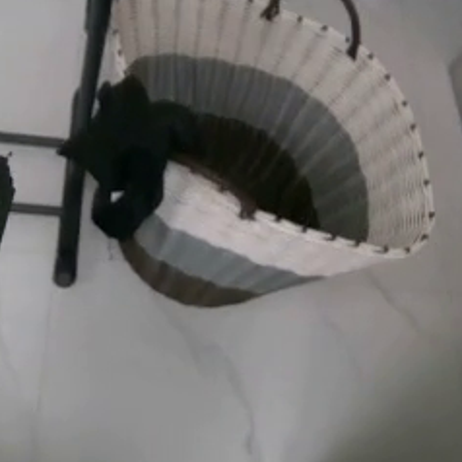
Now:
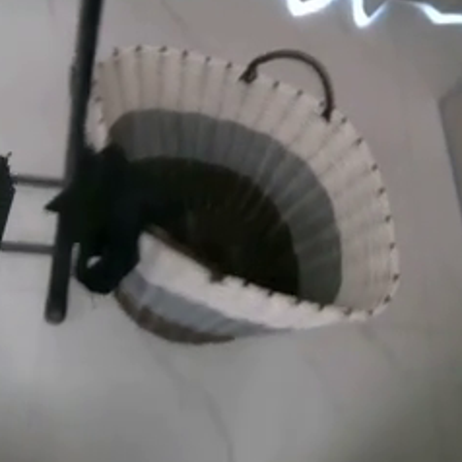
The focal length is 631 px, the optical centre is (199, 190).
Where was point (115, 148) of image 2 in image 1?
[135, 80]
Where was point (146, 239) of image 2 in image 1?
[172, 171]
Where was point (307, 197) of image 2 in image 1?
[328, 145]
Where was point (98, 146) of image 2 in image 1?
[116, 78]
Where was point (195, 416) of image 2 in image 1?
[213, 381]
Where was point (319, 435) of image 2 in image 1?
[341, 400]
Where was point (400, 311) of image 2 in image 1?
[425, 269]
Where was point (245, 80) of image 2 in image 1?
[266, 17]
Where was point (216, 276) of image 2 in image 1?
[246, 211]
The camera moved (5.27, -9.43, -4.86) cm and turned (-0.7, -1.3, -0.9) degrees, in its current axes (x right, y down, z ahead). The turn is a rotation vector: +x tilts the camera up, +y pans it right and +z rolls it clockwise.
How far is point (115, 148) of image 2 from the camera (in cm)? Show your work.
Same point in image 1: (135, 80)
Lens distortion: small
With the camera's turn undone = (135, 80) rotated by (0.7, 1.3, 0.9) degrees = (151, 71)
Shift in y = 71 − 148 = -77 px
Pixels from centre = 71 − 190 = -119 px
Depth = (focal length × move down − pixels from centre × move ahead) / shift = (631 × (-9.43) − (-119) × (-4.86)) / (-77) = (-5950.33 − 578.34) / (-77) = -6528.67 / (-77) = 84.8 cm
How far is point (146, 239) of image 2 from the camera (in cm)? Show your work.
Same point in image 1: (172, 171)
Lens distortion: small
With the camera's turn undone = (172, 171) rotated by (0.7, 1.3, 0.9) degrees = (187, 163)
Shift in y = 163 − 239 = -76 px
Pixels from centre = 163 − 190 = -27 px
Depth = (focal length × move down − pixels from centre × move ahead) / shift = (631 × (-9.43) − (-27) × (-4.86)) / (-76) = (-5950.33 − 131.22) / (-76) = -6081.55 / (-76) = 80.0 cm
